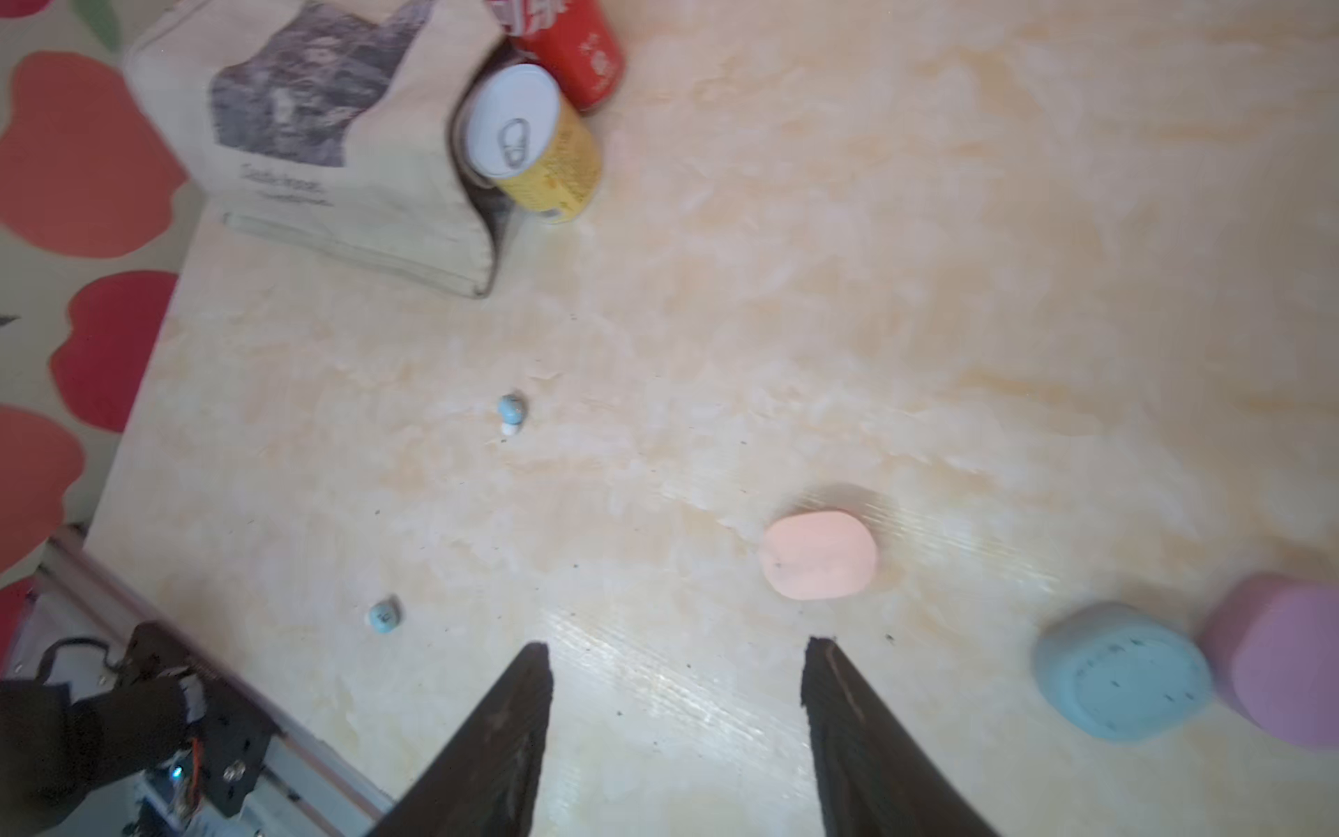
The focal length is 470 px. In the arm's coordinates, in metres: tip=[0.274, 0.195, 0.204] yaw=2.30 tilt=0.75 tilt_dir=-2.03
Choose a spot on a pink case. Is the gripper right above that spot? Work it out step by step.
Pink case: at (817, 556)
Spot straight below the gripper: (781, 572)
Error right in the image: about 0.021 m
Error up in the image: about 0.010 m
Image right, in the arm's axes = (cos(yaw), sin(yaw)) = (cos(2.30), sin(2.30)) = (-0.666, 0.746)
Image up, in the arm's axes = (-sin(yaw), cos(yaw)) = (-0.746, -0.666)
Move = error right * image right + error up * image up = 0.021 * (-0.666, 0.746) + 0.010 * (-0.746, -0.666) = (-0.021, 0.009) m
New position = tip + move = (0.274, 0.195) + (-0.021, 0.009) = (0.253, 0.204) m
Distance to move = sqrt((-0.021)^2 + 0.009^2) = 0.023 m
Lined up (within 0.02 m)? 0.023 >= 0.02, so no
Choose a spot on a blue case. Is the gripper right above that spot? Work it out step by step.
Blue case: at (1124, 671)
Spot straight below the gripper: (781, 572)
Error right in the image: about 0.147 m
Error up in the image: about -0.031 m
Image right, in the arm's axes = (cos(yaw), sin(yaw)) = (cos(2.30), sin(2.30)) = (-0.666, 0.746)
Image up, in the arm's axes = (-sin(yaw), cos(yaw)) = (-0.746, -0.666)
Move = error right * image right + error up * image up = 0.147 * (-0.666, 0.746) + (-0.031) * (-0.746, -0.666) = (-0.075, 0.130) m
New position = tip + move = (0.274, 0.195) + (-0.075, 0.130) = (0.199, 0.325) m
Distance to move = sqrt((-0.075)^2 + 0.130^2) = 0.150 m
Lined up (within 0.02 m)? 0.150 >= 0.02, so no
